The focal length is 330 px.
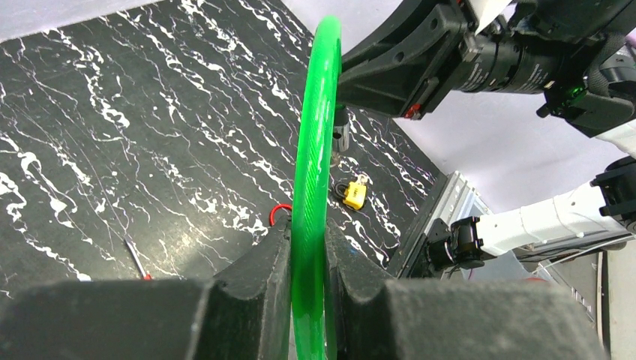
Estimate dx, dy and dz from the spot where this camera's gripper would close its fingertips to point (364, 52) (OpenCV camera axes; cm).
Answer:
(4.6, -12.6, 11.8)

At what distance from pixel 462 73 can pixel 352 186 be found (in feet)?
1.396

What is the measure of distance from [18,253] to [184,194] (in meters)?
0.208

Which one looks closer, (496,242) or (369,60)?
(369,60)

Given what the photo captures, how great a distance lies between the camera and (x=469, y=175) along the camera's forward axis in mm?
882

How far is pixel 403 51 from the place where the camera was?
0.242m

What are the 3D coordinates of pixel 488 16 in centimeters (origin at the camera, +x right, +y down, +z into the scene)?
(11.7, -11.0, 21.2)

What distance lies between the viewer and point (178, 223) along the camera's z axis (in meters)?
0.490

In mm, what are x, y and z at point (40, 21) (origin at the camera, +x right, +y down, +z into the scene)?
(-422, -252, 499)

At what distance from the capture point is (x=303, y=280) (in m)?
0.114

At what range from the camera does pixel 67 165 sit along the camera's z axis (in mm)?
449

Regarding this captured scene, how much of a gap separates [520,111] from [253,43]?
614 millimetres

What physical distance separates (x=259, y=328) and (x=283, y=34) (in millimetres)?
828

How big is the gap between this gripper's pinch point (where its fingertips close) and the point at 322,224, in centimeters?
3.3

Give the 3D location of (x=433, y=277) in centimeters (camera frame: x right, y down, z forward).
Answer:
(25.8, 20.1, 68.5)

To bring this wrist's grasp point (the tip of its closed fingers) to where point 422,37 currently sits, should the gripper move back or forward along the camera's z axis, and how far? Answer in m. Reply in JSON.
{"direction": "forward", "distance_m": 0.079}

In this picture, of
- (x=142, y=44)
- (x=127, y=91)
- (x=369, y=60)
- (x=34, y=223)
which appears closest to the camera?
(x=369, y=60)

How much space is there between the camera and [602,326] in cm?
234.9

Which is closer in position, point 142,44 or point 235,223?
point 235,223

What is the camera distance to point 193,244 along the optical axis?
488mm

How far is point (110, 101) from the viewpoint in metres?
0.515

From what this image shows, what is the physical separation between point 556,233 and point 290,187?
1.443ft

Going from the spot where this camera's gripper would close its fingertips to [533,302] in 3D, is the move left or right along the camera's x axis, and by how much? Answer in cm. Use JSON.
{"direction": "right", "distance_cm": 2.5}

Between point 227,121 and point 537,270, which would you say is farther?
point 537,270

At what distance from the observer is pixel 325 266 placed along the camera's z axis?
11.3 cm

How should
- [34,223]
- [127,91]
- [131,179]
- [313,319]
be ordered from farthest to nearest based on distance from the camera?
[127,91] → [131,179] → [34,223] → [313,319]

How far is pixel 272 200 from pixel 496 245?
402mm
